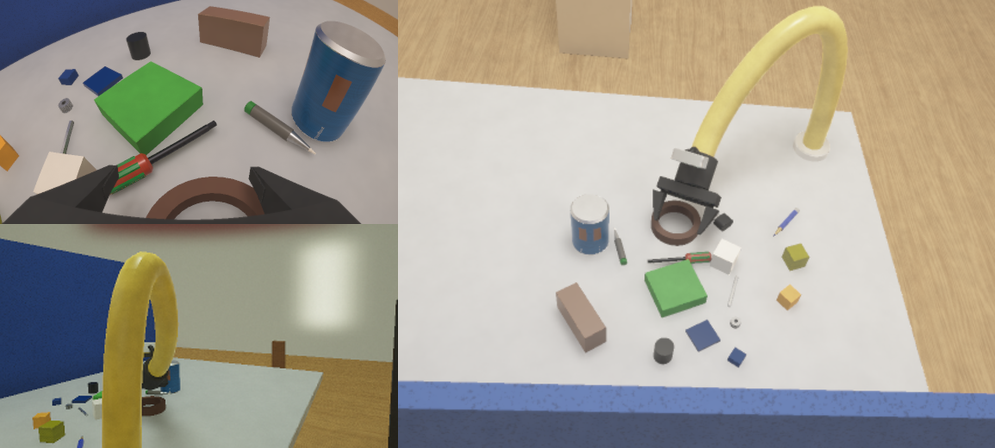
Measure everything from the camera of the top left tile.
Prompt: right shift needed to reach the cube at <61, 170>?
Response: Nope.

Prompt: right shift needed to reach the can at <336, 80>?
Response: Yep.

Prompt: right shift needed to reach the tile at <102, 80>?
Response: Nope.

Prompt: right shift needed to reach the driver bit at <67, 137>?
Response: Nope.

